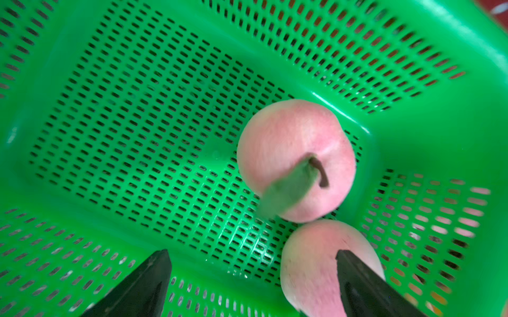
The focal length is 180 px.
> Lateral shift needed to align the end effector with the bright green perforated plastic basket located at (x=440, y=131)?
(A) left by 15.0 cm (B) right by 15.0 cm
B
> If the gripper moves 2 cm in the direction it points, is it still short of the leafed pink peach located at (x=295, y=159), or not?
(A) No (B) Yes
B
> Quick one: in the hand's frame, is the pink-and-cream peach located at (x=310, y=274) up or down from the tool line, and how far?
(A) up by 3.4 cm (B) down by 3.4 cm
B
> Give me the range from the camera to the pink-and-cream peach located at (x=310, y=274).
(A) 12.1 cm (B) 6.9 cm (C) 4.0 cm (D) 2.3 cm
A
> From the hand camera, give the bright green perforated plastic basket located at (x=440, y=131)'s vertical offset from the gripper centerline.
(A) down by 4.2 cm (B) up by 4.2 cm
B
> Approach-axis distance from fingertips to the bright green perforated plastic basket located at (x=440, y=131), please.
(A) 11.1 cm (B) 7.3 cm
B
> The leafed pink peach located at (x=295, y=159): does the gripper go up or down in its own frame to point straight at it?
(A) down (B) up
B
